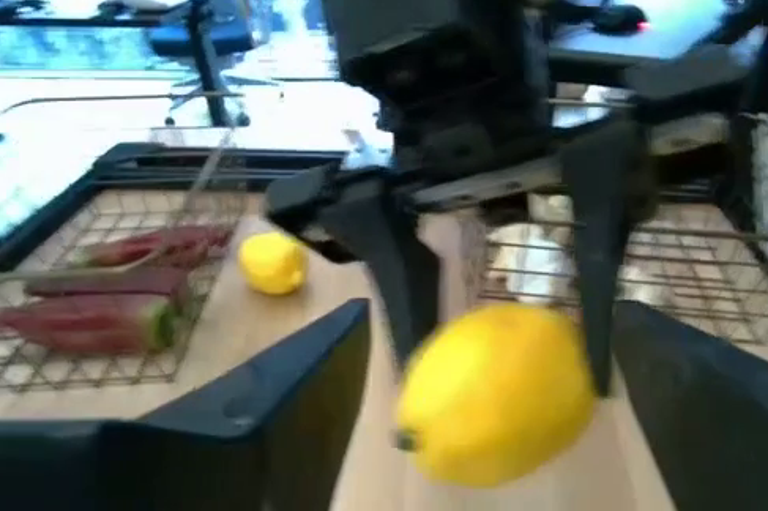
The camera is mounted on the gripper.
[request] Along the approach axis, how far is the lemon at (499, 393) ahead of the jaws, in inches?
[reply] 0.9 inches
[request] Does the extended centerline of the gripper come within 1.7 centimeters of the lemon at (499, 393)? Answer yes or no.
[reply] no
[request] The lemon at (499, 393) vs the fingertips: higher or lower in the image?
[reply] lower
